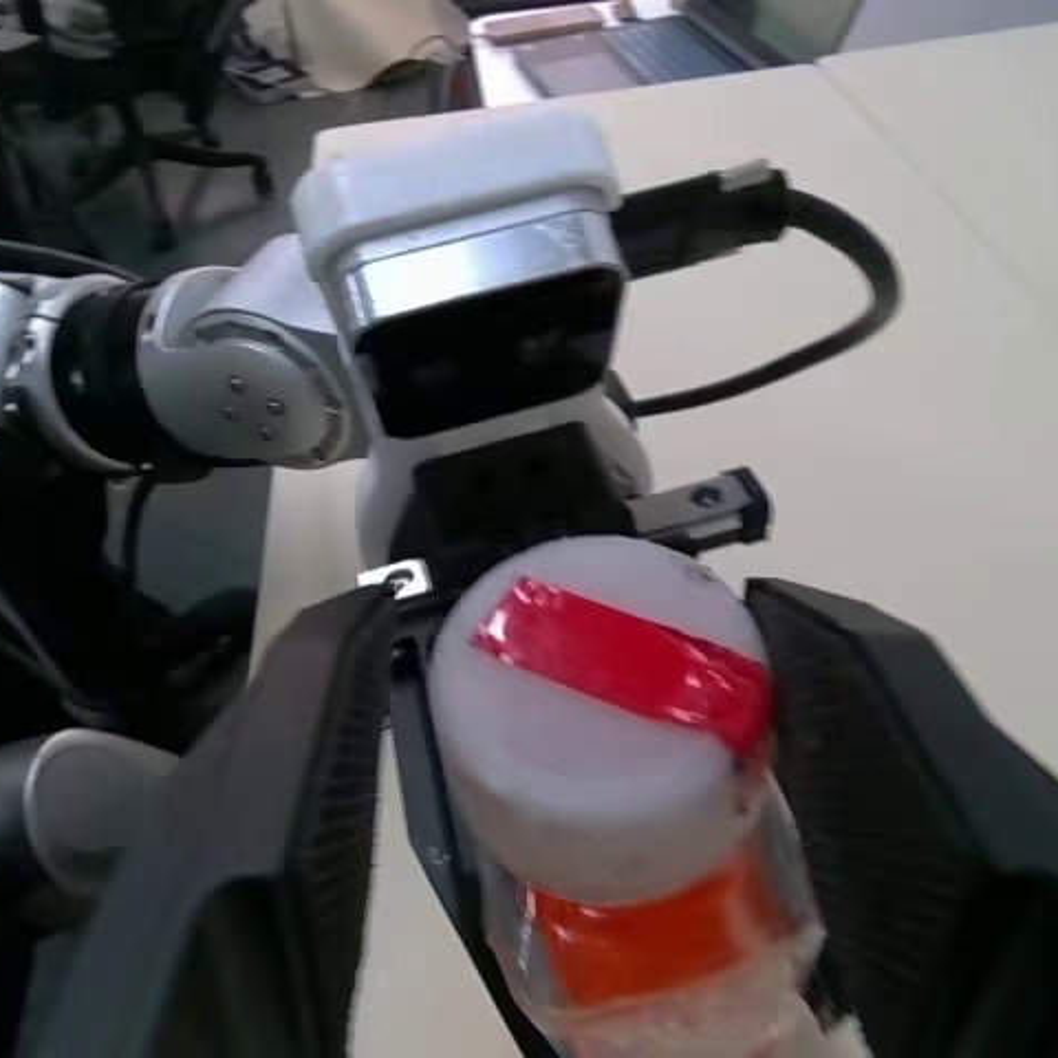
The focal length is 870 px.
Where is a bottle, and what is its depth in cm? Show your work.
Pixel: (600, 673)
Edges: (475, 836), (771, 777)
Span in pixels = sqrt((771 - 475)**2 + (836 - 777)**2) = 302 px
Physical span ~ 3.3 cm
Distance = focal length * physical span / span in pixels = 870 * 3.3 / 302 = 9.5 cm
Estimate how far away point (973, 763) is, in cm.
6.4
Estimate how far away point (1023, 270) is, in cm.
45.0
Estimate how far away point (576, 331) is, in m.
0.142
